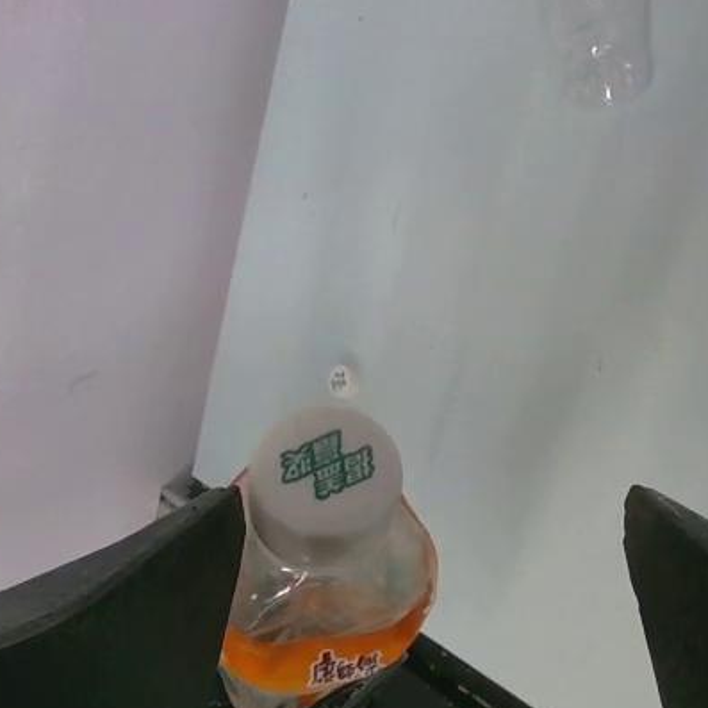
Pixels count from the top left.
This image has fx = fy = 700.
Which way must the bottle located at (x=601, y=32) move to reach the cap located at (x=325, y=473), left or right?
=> Left.
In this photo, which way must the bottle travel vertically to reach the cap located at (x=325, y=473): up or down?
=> Down.
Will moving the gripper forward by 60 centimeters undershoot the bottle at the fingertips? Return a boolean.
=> False
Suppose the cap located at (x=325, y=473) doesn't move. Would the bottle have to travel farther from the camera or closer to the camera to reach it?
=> Closer.
